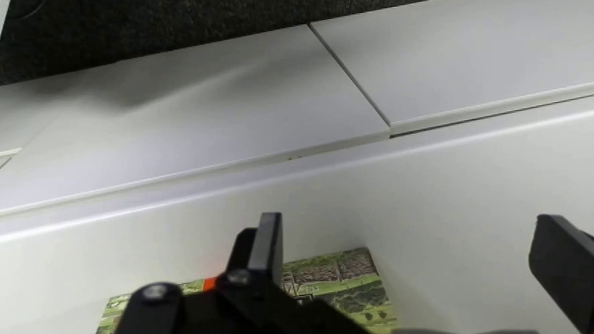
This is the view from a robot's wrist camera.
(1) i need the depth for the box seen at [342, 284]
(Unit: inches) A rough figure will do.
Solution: Approx. 17 in.
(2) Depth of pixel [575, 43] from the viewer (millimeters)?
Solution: Approx. 632 mm.
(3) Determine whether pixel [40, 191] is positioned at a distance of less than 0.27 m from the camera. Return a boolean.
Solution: False
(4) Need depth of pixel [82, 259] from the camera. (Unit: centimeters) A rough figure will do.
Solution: Approx. 44 cm.
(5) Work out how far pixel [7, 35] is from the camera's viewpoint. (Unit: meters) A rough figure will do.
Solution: Approx. 1.19 m.
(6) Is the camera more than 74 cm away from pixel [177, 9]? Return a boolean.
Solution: True
